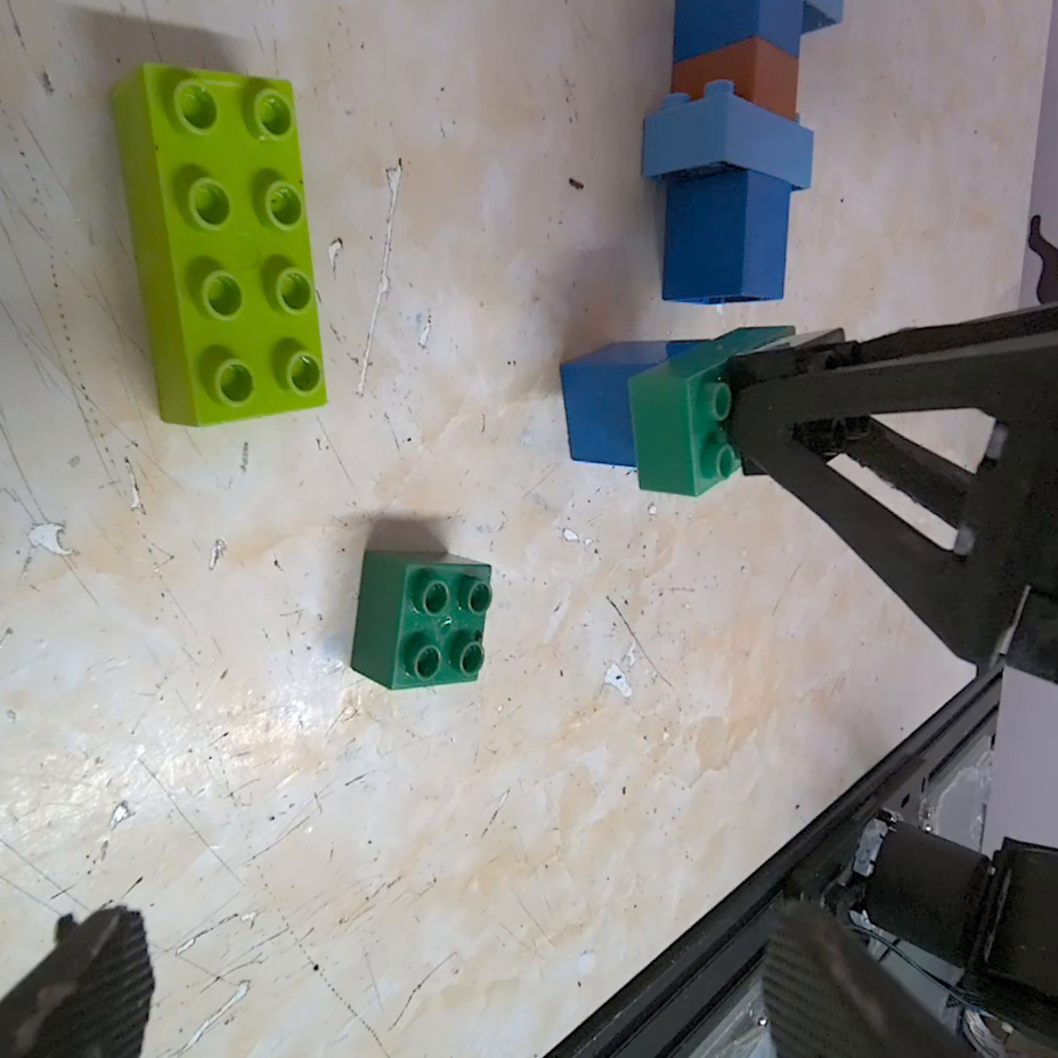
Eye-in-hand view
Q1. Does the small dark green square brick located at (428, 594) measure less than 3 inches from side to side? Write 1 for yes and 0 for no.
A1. 1

